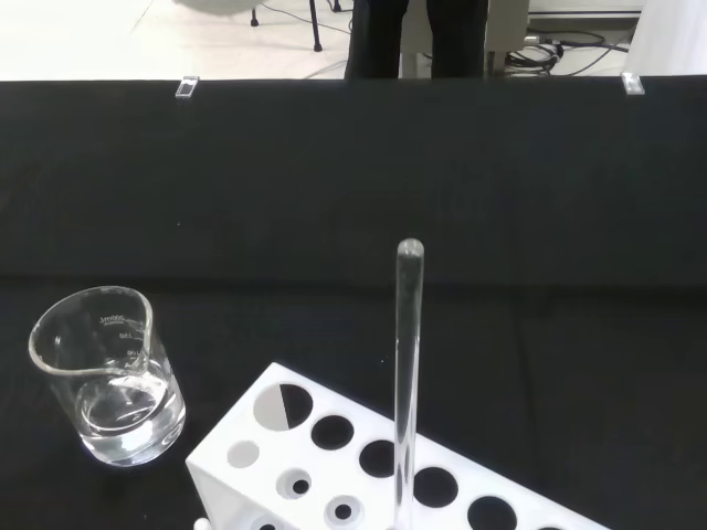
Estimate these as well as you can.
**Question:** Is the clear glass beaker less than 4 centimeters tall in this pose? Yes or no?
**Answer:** No.

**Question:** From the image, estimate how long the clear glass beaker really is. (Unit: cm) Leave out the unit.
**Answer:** 11.2

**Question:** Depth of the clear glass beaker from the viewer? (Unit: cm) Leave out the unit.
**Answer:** 43.0

